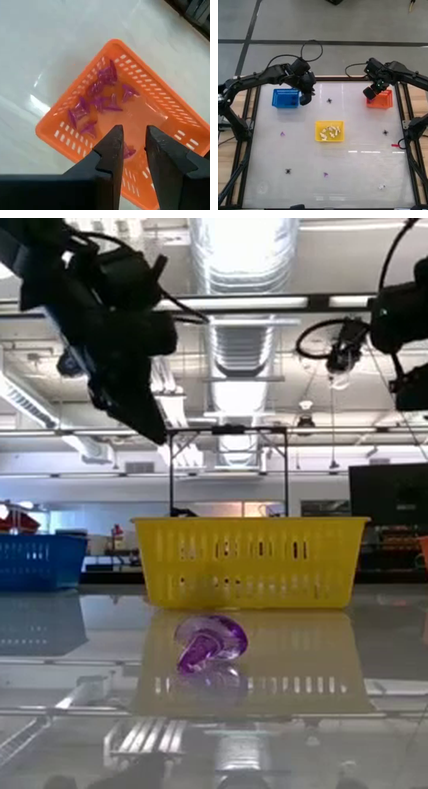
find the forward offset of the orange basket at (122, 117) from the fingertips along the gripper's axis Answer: 12 centimeters
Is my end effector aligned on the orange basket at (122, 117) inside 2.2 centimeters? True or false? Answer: false
